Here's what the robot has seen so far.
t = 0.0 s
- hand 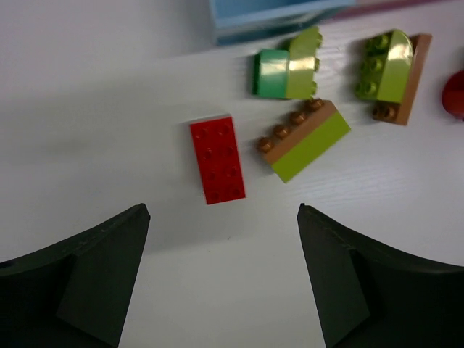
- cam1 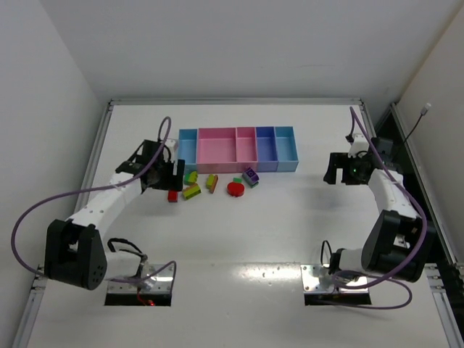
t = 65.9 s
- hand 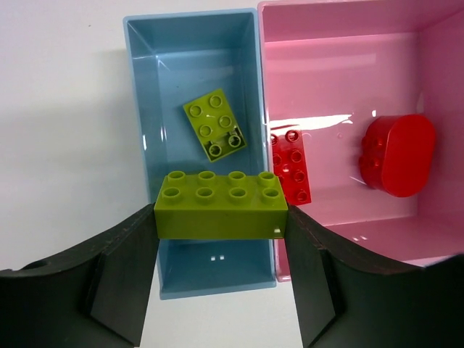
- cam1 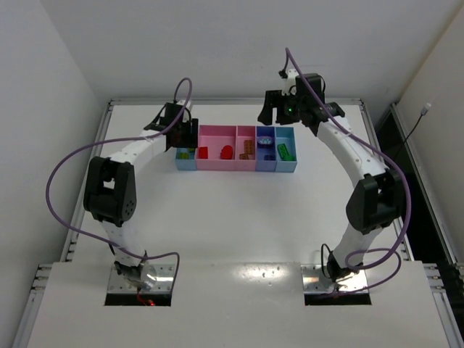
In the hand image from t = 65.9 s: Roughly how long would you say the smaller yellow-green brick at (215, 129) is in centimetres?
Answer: 4.7 centimetres
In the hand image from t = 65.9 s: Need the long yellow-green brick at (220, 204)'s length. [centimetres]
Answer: 6.2 centimetres
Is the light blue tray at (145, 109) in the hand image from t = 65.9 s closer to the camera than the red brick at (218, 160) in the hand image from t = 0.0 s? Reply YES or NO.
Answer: YES
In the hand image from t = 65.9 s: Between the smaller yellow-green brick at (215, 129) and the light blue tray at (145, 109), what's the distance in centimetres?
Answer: 5.6 centimetres
